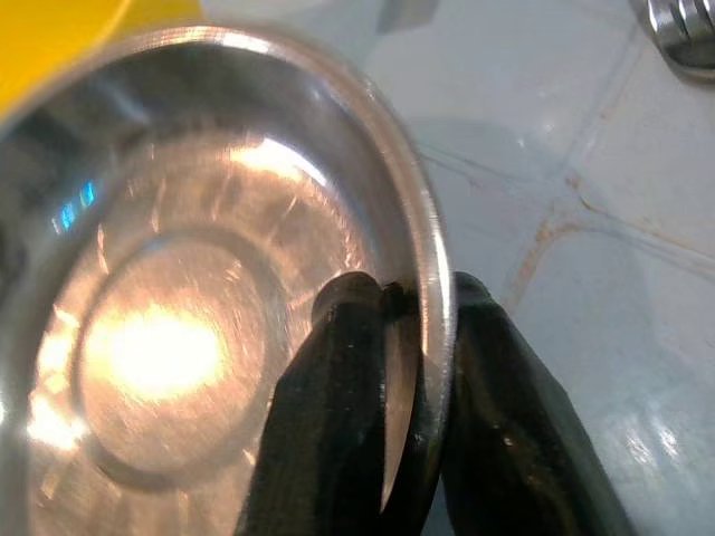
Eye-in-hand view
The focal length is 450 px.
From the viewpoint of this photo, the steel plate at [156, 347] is 13.0 cm away.
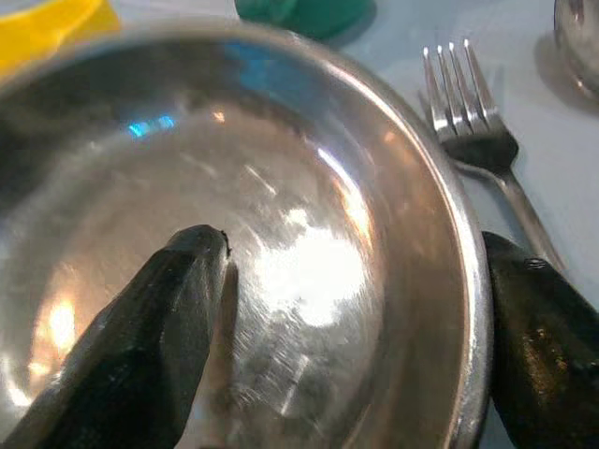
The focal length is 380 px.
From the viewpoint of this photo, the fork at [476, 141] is 12.3 cm away.
